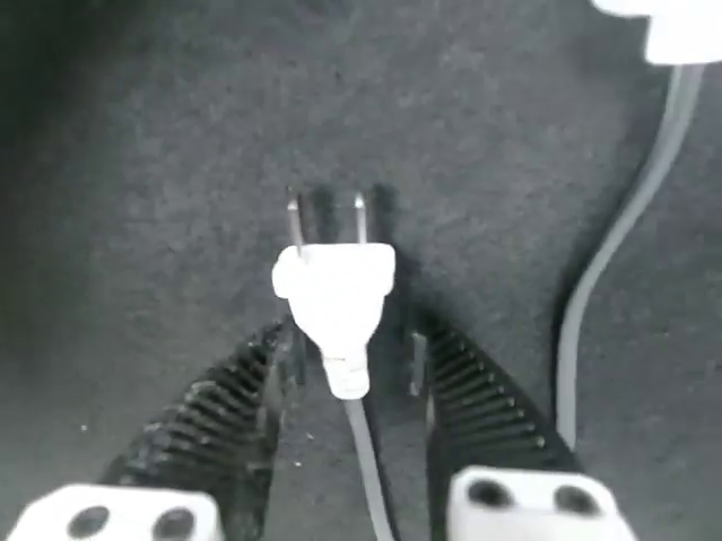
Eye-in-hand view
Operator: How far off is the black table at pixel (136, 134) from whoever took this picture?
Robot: 10 cm from the camera.
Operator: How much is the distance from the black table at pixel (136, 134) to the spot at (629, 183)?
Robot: The distance is about 9 cm.
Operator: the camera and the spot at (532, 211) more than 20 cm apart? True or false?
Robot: False.
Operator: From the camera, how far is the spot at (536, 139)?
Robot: Roughly 9 cm.
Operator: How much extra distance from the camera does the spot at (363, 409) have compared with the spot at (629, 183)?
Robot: Just about 3 cm.
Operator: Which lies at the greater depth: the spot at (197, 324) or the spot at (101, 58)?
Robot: Farther: the spot at (197, 324)
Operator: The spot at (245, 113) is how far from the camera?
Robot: It's roughly 10 cm from the lens.
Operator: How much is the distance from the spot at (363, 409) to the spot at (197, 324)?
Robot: That's roughly 5 cm.
